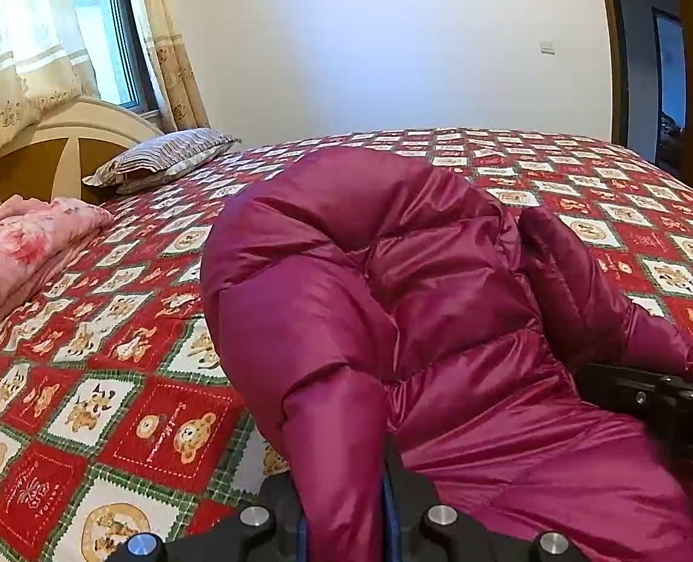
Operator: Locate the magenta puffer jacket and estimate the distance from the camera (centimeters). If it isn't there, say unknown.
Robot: 400,271, 15.5 cm
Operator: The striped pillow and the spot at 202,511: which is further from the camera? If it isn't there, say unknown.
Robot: striped pillow
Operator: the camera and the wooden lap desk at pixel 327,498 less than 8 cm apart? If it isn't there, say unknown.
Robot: unknown
